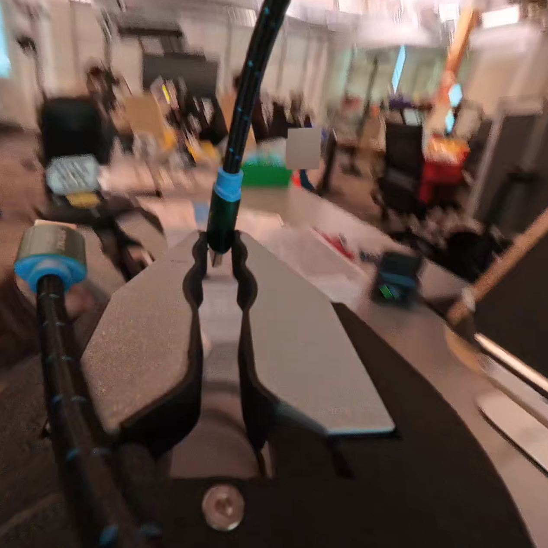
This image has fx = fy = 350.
* **pixel <239, 90> distance from viewpoint (millimeters):** 100
* **pixel <162, 271> vs pixel <74, 223> farther:** pixel <74, 223>
* **pixel <29, 207> distance from viewpoint (millimeters):** 2858
* **pixel <544, 380> depth (millimeters):** 374
* **dist pixel <544, 380> to pixel <193, 247> (millimeters):** 390
* **pixel <132, 516> camera depth (millimeters):** 47
* **range to pixel <193, 247> (millimeters):** 116
